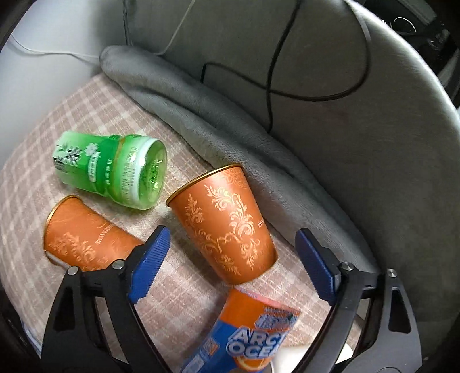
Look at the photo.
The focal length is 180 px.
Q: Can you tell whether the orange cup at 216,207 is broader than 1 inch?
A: yes
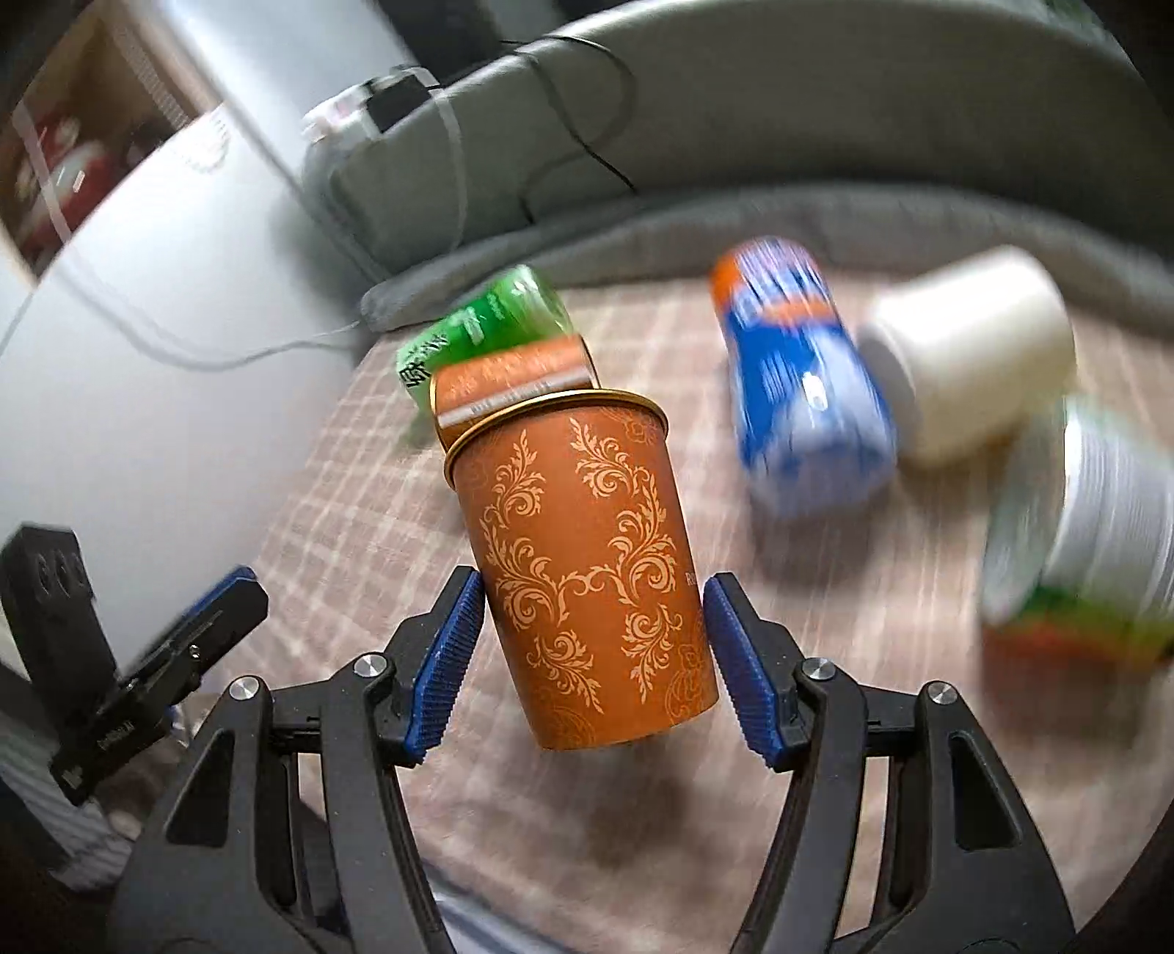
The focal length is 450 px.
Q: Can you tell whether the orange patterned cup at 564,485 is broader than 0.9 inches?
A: yes
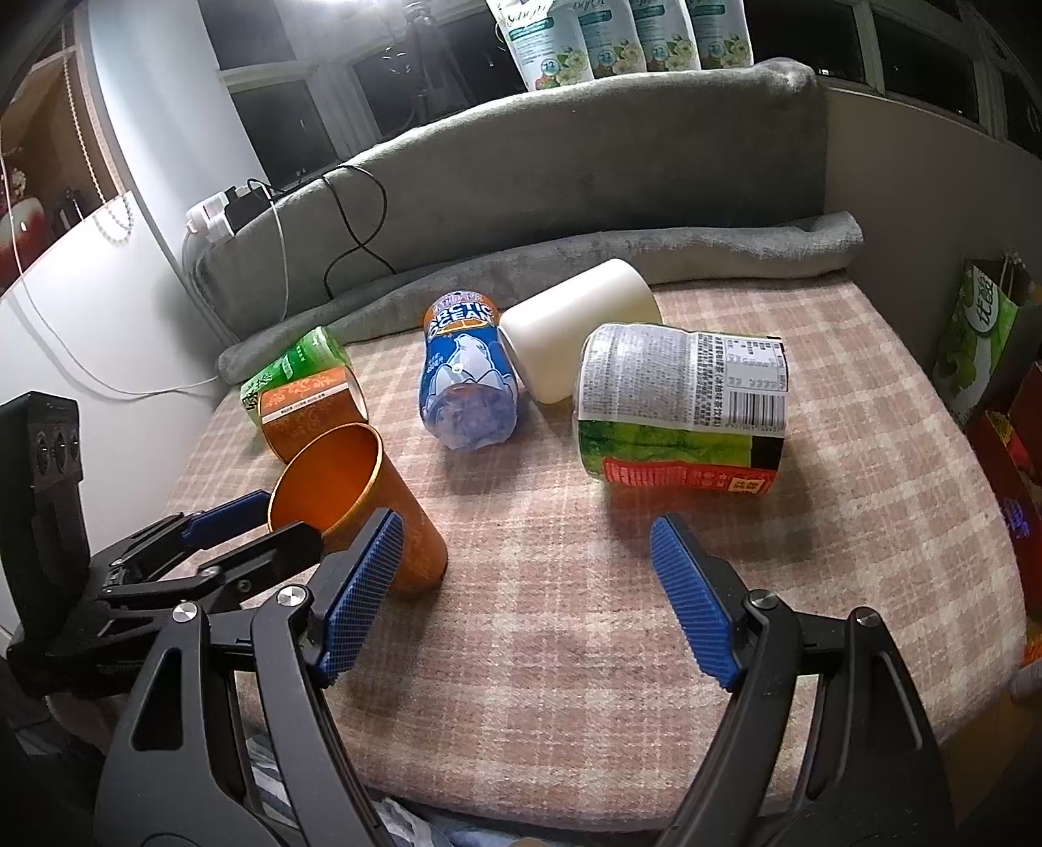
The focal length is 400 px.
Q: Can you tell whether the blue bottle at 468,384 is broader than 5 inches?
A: no
